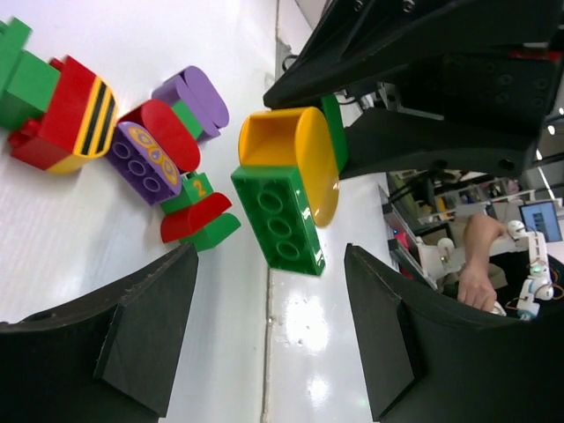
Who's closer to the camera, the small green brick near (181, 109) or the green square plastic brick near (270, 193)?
green square plastic brick
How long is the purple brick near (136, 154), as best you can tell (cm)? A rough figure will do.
6
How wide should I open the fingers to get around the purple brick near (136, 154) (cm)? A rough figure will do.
4
